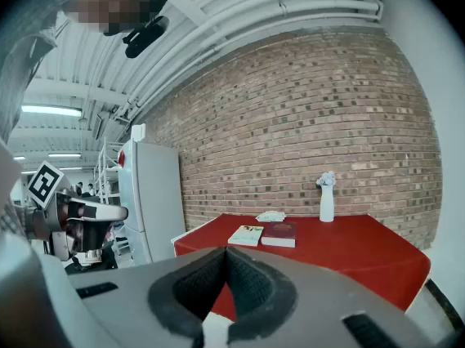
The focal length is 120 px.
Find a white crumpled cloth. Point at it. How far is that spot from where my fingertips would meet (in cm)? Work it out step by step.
Where the fingertips would meet: pixel (217, 246), depth ≈ 10.7 cm
White crumpled cloth: pixel (271, 216), depth ≈ 81.7 cm
Ahead = object depth - fingertip depth = 81.7 - 10.7 = 71.0 cm
Right of the fingertips ≈ 32.9 cm
Down from the fingertips ≈ 14.8 cm
Distance = √(ahead² + right² + down²) = √(71.0² + 32.9² + 14.8²) = 79.6 cm
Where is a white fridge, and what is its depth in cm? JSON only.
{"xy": [157, 201], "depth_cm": 111.1}
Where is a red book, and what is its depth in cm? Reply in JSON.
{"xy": [280, 235], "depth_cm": 51.7}
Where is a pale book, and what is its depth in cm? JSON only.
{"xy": [246, 235], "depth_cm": 63.5}
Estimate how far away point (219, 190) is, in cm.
119.6
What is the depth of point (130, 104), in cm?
150.2
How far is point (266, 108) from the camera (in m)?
0.89
